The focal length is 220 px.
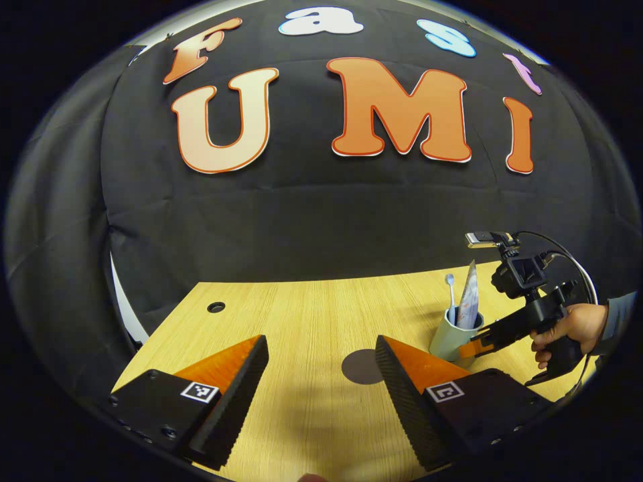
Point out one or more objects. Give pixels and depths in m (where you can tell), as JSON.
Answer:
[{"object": "coaster", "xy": [362, 367], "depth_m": 0.351}, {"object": "cable", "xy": [566, 254]}, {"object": "cup", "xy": [451, 339], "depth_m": 0.289}, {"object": "black cloth wall", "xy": [309, 227], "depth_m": 0.596}]

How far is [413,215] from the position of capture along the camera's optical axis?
0.577 m

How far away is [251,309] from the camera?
0.556 metres

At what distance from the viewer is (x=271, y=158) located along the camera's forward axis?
0.497 m

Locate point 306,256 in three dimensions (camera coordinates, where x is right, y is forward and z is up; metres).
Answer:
(-0.046, 0.644, -0.052)

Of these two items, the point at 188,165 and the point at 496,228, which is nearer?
the point at 188,165

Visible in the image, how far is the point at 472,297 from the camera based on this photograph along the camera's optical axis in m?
0.281

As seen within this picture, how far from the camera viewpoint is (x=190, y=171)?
50.0cm

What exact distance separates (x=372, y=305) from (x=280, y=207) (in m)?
0.402

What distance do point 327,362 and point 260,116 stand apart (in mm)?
666

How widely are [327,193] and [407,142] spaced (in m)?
0.267

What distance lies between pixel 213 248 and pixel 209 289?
172mm

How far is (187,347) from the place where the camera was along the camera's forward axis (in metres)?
0.379

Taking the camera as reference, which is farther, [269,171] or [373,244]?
[373,244]

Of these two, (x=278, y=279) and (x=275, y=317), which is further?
(x=278, y=279)

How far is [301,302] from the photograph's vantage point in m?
0.587

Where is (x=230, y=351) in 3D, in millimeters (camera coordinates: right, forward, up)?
(-59, 110, -80)

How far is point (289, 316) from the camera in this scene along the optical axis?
53.0cm
